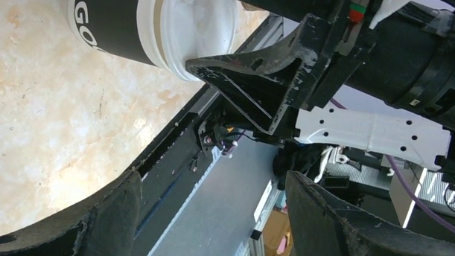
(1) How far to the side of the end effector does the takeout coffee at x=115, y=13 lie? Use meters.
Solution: left by 0.076
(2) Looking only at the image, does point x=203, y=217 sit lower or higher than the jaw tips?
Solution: lower
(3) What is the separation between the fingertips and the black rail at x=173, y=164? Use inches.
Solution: 13.7
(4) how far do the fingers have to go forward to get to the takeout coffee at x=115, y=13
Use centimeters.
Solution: 15.0
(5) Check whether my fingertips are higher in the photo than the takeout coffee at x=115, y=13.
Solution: no
